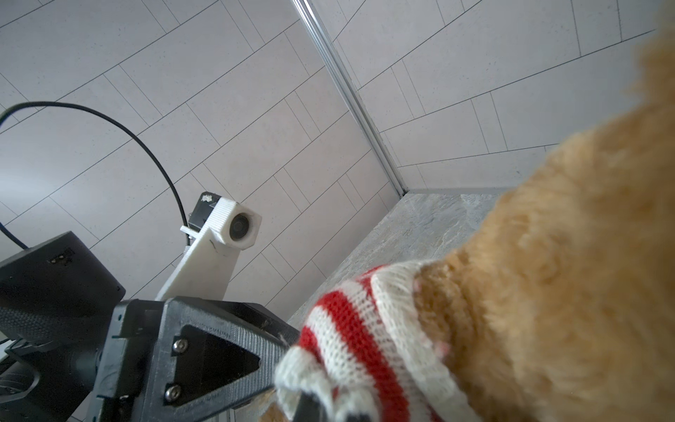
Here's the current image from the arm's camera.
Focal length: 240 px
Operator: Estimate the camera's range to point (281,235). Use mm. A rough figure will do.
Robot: 694
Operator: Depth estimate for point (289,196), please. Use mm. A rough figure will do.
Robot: 694
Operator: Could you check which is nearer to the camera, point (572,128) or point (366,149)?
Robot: point (572,128)
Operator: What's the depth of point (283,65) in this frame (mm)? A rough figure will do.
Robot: 646
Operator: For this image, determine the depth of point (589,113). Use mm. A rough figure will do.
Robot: 361
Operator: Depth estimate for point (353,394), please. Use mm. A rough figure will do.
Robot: 68
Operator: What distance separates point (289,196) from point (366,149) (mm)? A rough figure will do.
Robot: 293
